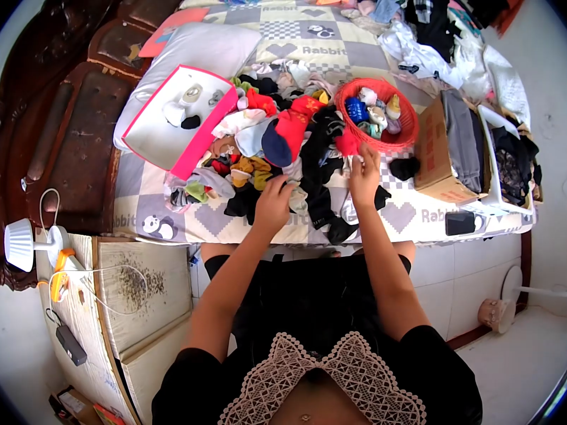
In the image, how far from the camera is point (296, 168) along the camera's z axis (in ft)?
1.943

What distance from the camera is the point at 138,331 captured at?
518mm

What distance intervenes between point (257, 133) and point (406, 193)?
0.501 m

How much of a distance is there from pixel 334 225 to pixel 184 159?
0.453 m

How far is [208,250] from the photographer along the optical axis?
64.3cm

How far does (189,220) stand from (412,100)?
93.5 centimetres

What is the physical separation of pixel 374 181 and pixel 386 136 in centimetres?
35.0

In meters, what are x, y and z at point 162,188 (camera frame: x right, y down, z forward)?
(-0.398, -0.079, 0.636)

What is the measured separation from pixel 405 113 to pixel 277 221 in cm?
58.3

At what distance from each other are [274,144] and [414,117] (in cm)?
48.4

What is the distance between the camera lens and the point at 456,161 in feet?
1.441

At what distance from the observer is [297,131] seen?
1.827 ft

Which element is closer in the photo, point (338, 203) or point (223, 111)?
point (223, 111)

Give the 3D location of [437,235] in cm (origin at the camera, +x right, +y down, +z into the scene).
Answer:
(53.3, 8.0, 62.1)

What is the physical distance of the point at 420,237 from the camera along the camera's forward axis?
628 millimetres

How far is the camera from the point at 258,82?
0.640m

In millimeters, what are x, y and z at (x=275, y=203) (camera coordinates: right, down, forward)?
(-17, -21, 480)

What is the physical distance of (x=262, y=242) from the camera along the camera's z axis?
1.533 ft

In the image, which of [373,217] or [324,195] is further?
[324,195]

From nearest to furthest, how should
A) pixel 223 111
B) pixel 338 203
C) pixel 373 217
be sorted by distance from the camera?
pixel 373 217, pixel 223 111, pixel 338 203

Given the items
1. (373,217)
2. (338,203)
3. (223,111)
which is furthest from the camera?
(338,203)

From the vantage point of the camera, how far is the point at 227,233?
25.07 inches

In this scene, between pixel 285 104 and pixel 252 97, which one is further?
pixel 285 104
